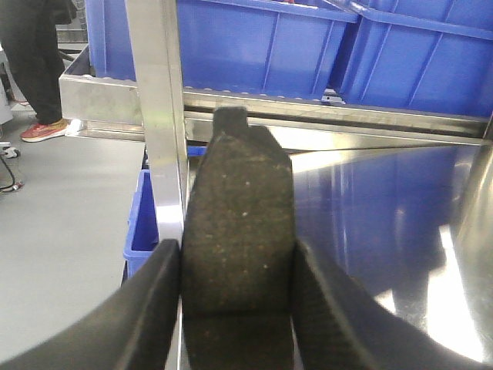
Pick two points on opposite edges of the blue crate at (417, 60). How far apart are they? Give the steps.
True size ≈ 16.6 cm
Opposite edges: (408, 107), (426, 19)
Size in pixels = √((426 − 408)² + (107 − 19)²) = 90 px
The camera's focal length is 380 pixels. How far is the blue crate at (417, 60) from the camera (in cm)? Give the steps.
Distance = focal length × true size / size in pixels = 380 × 16.6 / 90 = 70.1 cm
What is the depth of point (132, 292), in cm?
8.4
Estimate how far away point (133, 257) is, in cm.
81.6
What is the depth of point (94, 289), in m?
1.36
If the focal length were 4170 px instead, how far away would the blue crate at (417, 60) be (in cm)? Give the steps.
Distance = focal length × true size / size in pixels = 4170 × 16.6 / 90 = 769.1 cm
